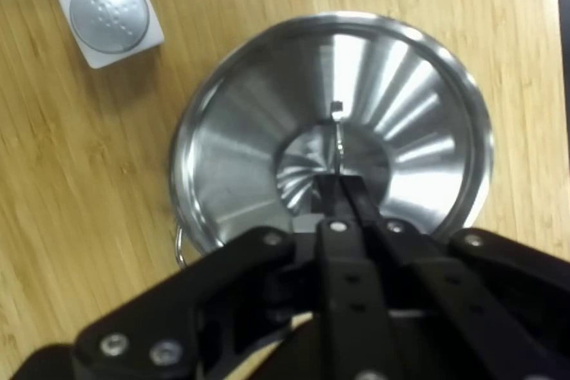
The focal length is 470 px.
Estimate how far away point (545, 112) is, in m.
0.306
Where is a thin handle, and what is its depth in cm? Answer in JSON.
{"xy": [339, 138], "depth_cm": 17.5}
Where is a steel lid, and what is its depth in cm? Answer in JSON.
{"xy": [257, 116], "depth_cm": 17.5}
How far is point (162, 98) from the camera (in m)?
0.265
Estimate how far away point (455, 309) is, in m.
0.088
